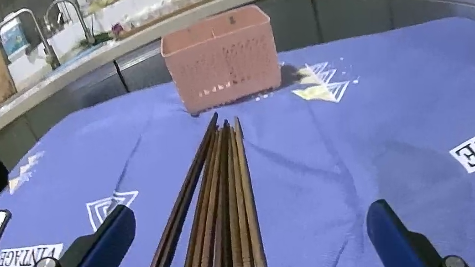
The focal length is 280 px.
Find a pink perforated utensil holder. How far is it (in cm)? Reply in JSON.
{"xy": [222, 65], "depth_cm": 39.5}
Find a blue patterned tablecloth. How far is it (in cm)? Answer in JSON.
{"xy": [384, 113], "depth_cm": 30.0}
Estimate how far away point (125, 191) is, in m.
0.317
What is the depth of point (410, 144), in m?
0.249
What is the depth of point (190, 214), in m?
0.265
